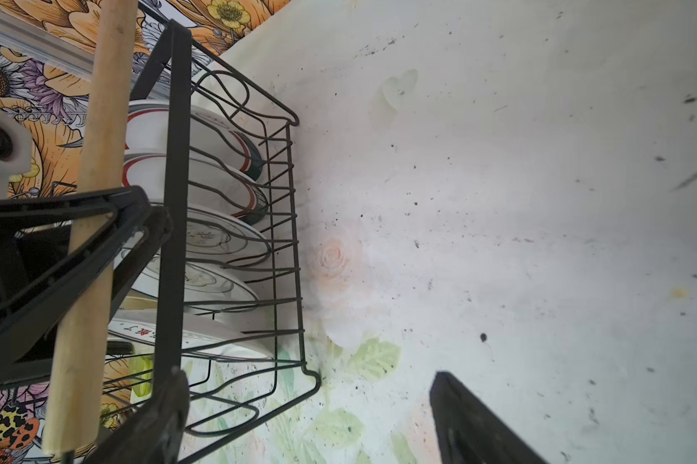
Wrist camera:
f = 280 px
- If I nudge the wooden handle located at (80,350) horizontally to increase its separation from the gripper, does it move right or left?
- left
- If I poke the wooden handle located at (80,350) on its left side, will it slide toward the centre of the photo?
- yes
